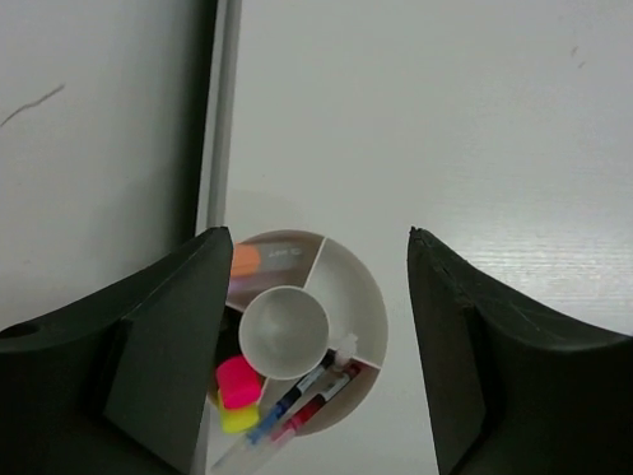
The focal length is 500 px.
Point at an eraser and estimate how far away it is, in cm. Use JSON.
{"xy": [237, 378], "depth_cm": 33.0}
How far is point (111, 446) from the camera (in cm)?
7.5
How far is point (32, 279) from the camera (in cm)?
33.0
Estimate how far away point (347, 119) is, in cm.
49.7
